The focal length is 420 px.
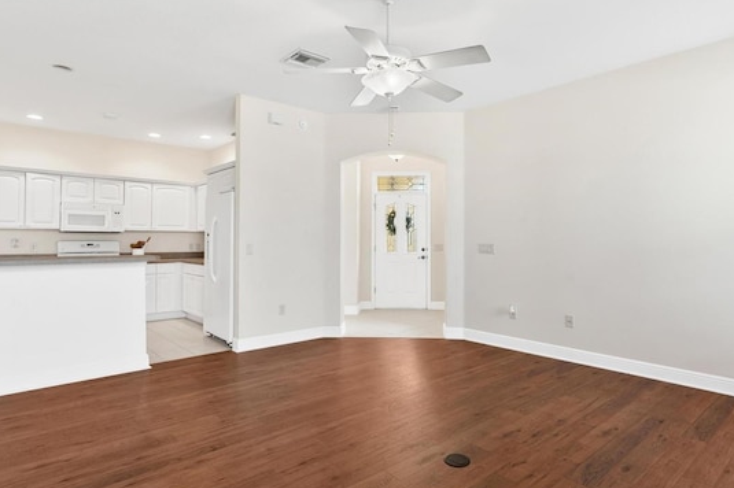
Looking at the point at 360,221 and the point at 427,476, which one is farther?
the point at 360,221

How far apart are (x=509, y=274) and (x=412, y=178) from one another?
11.4 ft

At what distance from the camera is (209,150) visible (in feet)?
26.2

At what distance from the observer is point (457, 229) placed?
5.47m

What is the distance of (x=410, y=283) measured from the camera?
25.8 feet

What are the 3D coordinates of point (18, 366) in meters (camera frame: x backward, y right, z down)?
(-3.68, -2.94, 1.04)

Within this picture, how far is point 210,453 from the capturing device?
254cm

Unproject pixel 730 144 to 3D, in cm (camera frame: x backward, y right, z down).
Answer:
(-336, 305, -83)

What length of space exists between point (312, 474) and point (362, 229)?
6005mm

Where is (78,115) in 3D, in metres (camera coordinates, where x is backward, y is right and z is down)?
(-5.89, -3.87, -1.73)

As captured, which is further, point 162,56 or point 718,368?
point 162,56

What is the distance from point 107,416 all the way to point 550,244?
4.39m

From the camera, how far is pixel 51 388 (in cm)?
374

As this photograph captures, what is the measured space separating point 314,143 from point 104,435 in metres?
3.95

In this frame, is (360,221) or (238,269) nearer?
(238,269)

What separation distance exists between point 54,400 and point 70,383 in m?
0.44

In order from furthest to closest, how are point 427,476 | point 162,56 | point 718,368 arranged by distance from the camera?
point 162,56, point 718,368, point 427,476

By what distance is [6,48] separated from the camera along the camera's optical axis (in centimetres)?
391

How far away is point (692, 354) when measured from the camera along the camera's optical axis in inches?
139

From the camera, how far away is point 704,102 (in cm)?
350

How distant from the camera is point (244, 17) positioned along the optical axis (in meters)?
3.24

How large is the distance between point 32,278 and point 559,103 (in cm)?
537

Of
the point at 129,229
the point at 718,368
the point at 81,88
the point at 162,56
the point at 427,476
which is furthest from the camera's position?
the point at 129,229
